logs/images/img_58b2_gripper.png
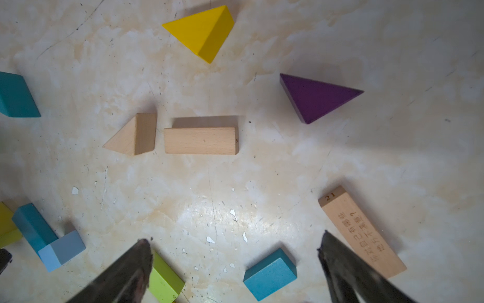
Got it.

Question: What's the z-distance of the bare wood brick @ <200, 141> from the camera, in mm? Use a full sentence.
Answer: Relative to the camera, the bare wood brick @ <200, 141> sits at a depth of 168 mm.

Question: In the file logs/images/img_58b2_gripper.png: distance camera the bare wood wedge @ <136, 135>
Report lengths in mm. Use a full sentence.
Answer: The bare wood wedge @ <136, 135> sits 167 mm from the camera.

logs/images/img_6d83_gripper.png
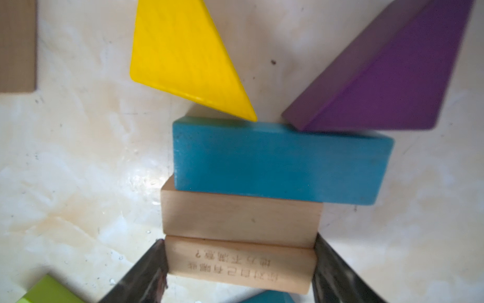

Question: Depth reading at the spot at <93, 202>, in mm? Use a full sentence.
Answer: From the viewpoint of this photo, the spot at <93, 202> is 99 mm away.

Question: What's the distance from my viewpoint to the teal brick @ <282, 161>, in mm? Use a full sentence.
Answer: The teal brick @ <282, 161> is at a depth of 73 mm.

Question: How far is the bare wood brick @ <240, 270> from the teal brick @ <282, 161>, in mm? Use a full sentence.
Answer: The straight-line distance between the bare wood brick @ <240, 270> and the teal brick @ <282, 161> is 56 mm.

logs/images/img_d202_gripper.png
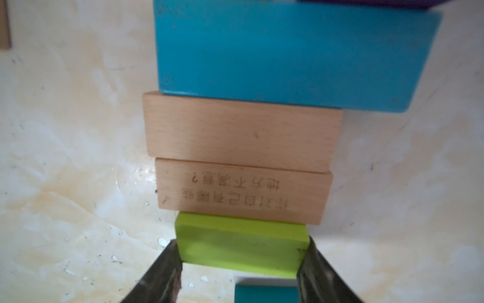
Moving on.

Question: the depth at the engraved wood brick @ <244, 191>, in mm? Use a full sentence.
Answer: Seen from the camera, the engraved wood brick @ <244, 191> lies at a depth of 75 mm.

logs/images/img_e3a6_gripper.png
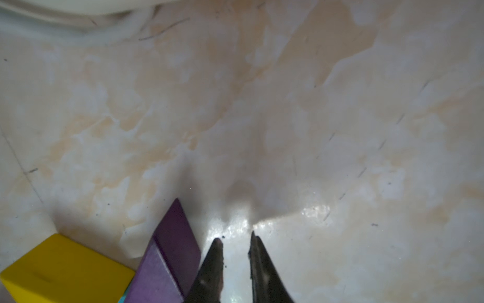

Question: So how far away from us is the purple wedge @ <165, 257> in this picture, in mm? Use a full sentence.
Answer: The estimated depth of the purple wedge @ <165, 257> from the camera is 83 mm.

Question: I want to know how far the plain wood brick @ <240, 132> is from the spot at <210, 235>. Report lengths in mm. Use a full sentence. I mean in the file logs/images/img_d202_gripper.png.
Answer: The distance of the plain wood brick @ <240, 132> from the spot at <210, 235> is about 47 mm.

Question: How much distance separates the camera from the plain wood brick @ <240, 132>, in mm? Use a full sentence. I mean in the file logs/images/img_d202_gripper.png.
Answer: The depth of the plain wood brick @ <240, 132> is 67 mm.

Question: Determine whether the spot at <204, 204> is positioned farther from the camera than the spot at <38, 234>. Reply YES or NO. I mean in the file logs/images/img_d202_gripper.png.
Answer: NO

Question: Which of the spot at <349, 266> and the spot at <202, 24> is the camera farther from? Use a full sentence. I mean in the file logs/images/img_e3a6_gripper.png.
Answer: Given the spot at <349, 266> and the spot at <202, 24>, the farther one from the lens is the spot at <349, 266>.

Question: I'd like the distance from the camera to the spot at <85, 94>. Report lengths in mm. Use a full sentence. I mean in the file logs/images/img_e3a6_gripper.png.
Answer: The spot at <85, 94> lies at roughly 91 mm from the camera.

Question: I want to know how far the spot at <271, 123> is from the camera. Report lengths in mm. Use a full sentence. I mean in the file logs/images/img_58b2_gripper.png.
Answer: The camera is separated from the spot at <271, 123> by 165 mm.

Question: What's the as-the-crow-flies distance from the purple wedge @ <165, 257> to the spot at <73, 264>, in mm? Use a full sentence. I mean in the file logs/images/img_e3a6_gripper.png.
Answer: distance from the purple wedge @ <165, 257> to the spot at <73, 264> is roughly 75 mm

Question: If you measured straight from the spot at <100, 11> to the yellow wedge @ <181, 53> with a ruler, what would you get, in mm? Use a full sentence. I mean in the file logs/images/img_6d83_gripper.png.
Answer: Taking depth into account, the spot at <100, 11> and the yellow wedge @ <181, 53> are 55 mm apart.

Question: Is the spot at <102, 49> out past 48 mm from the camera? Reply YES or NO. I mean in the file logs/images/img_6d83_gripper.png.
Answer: YES

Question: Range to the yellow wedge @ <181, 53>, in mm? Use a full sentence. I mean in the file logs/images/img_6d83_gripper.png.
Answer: From where the picture was taken, the yellow wedge @ <181, 53> is about 50 mm away.

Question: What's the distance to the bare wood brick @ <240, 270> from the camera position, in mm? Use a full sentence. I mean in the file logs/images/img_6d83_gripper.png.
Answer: Seen from the camera, the bare wood brick @ <240, 270> lies at a depth of 88 mm.

